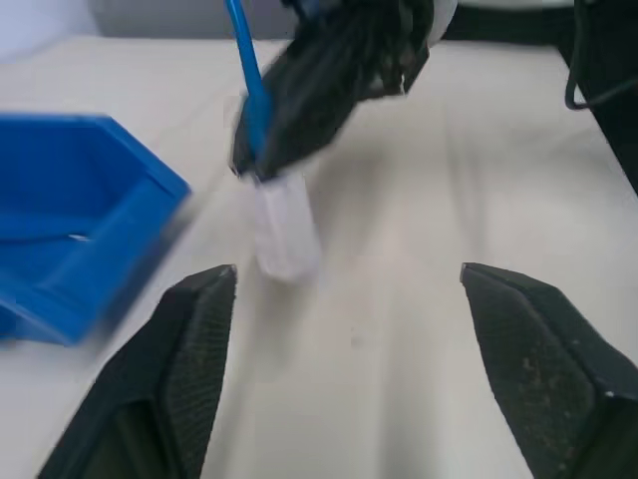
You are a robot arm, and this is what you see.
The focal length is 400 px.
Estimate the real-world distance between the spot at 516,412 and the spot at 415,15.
The spot at 415,15 lies at a distance from the spot at 516,412 of about 5.7 inches.
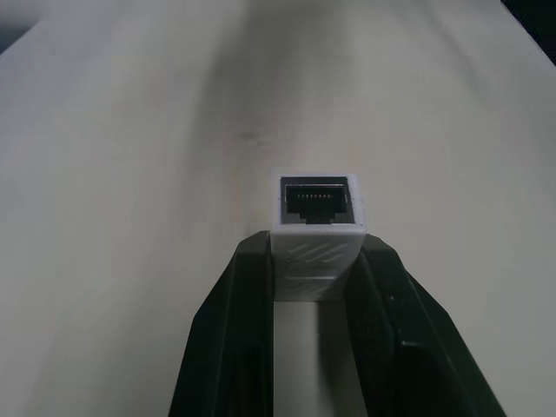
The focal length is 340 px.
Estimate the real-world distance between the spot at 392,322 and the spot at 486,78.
The spot at 486,78 lies at a distance from the spot at 392,322 of about 6.9 inches.
